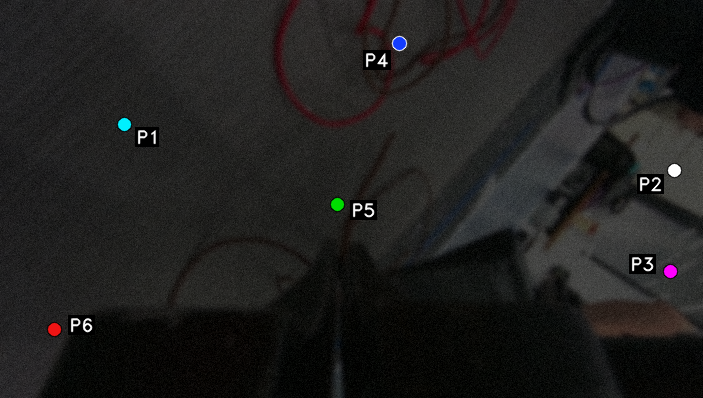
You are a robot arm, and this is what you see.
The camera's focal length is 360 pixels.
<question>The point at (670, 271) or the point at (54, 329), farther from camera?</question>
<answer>The point at (670, 271).</answer>
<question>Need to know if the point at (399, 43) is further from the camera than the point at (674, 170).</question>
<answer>No.</answer>
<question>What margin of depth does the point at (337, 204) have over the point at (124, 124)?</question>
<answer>99 millimeters.</answer>
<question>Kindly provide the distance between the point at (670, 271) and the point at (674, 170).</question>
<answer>885 millimeters.</answer>
